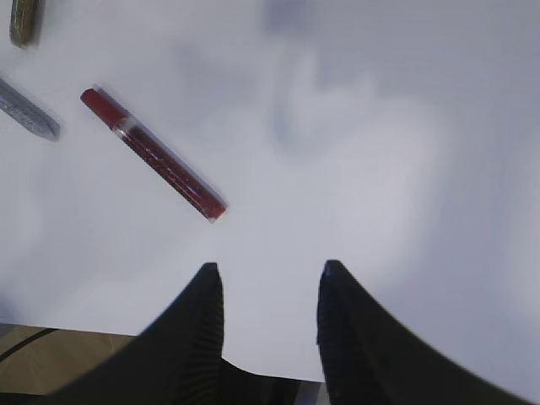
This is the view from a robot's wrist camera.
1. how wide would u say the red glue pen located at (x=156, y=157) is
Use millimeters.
18 millimeters
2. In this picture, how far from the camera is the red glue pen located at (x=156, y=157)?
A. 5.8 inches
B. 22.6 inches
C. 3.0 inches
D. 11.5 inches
D
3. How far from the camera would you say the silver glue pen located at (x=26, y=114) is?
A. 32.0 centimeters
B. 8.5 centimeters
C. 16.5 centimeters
A
